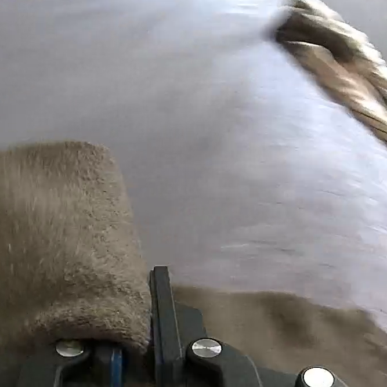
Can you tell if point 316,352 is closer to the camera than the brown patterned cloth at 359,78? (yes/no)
Yes.
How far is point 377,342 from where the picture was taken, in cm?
37.9 cm.
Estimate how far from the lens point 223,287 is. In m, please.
0.314 m.
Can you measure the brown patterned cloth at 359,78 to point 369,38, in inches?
41.6 in.
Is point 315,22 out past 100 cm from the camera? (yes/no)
No.
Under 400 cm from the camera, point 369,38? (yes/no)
Yes.
